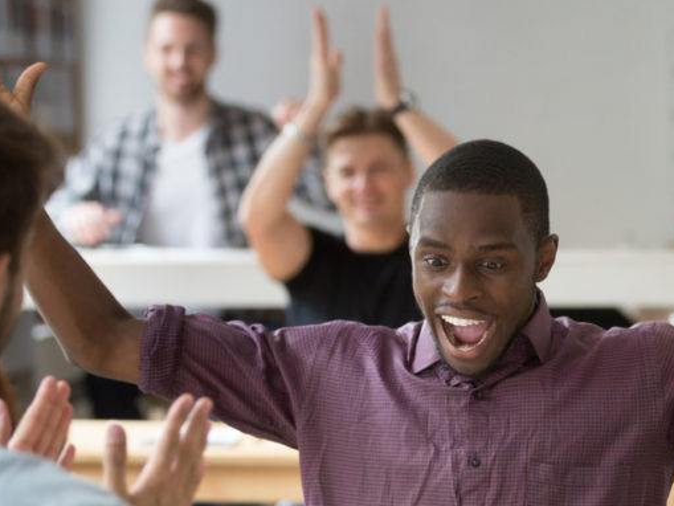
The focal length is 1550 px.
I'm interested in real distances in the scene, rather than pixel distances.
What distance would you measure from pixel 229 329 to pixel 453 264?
12.1 inches

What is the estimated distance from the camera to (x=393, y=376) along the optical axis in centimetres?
196

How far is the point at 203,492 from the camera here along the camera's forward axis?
135 inches

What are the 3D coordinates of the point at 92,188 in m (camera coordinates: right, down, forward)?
(-0.83, -0.22, 5.34)

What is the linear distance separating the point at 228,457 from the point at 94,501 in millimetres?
2351

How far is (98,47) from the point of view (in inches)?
247

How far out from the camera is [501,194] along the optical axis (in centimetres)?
190

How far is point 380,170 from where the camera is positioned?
3734 millimetres

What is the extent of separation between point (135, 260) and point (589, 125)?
2.26 metres

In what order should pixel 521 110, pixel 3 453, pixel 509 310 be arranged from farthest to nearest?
pixel 521 110, pixel 509 310, pixel 3 453

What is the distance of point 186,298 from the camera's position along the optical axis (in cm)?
453

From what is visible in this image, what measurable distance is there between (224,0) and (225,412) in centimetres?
440

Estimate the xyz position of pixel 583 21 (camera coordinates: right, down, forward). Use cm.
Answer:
(96, -90, 600)

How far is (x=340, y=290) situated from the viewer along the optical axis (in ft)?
12.5

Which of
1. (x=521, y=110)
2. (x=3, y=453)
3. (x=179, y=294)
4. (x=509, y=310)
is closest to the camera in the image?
(x=3, y=453)

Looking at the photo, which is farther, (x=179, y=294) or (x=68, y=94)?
(x=68, y=94)

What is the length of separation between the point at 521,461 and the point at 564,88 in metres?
4.30

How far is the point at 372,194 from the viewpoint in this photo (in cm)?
374

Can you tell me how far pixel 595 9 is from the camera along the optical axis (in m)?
5.99

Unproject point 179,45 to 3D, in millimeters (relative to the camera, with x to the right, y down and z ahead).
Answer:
(-513, -676, 5128)

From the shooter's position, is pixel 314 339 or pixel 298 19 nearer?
pixel 314 339

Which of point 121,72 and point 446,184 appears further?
point 121,72

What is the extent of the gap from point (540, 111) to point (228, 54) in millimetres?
1257
